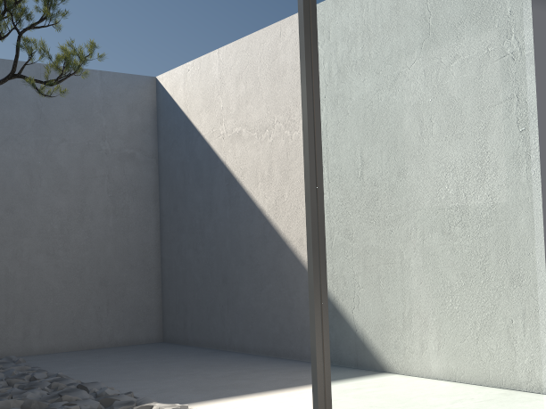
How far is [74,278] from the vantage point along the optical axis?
763cm

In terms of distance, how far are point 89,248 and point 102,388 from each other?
2855mm

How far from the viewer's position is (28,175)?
294 inches

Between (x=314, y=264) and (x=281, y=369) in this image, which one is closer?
(x=314, y=264)

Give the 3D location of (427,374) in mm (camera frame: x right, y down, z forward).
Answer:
(415, 457, 2099)

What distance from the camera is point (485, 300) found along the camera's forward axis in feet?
7.39

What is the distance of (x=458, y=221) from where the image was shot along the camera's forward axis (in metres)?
2.21

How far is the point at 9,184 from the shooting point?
7.35 m

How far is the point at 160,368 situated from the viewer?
6080 mm

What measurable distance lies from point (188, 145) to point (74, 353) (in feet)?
7.34

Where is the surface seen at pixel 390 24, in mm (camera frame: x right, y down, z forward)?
(315, -483, 2116)

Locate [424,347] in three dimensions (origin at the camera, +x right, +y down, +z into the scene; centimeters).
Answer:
(41, 38, 210)

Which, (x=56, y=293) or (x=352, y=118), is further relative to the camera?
(x=56, y=293)

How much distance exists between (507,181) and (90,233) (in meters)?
5.96

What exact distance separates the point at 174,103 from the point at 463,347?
613cm

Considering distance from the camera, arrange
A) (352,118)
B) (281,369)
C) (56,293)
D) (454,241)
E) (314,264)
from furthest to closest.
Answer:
(56,293) > (281,369) > (454,241) > (352,118) > (314,264)

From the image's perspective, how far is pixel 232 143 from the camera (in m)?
7.06

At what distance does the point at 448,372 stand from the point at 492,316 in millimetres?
237

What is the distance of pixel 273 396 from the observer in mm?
4649

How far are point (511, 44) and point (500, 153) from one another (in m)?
0.35

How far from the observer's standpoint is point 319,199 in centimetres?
192

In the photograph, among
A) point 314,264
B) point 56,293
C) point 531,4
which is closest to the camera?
point 314,264

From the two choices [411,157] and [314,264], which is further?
[411,157]
